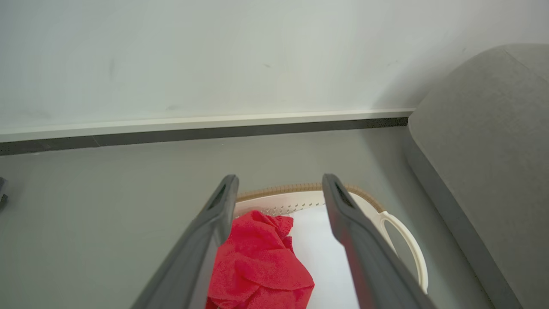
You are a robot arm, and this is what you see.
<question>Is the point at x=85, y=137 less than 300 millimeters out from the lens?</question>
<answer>No</answer>
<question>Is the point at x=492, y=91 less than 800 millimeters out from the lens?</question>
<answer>Yes</answer>
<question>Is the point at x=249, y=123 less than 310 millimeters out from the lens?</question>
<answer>No</answer>
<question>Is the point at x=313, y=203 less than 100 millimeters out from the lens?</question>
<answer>No</answer>
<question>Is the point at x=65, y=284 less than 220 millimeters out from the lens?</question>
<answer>No</answer>
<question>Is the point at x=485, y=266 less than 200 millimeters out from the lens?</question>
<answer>No</answer>
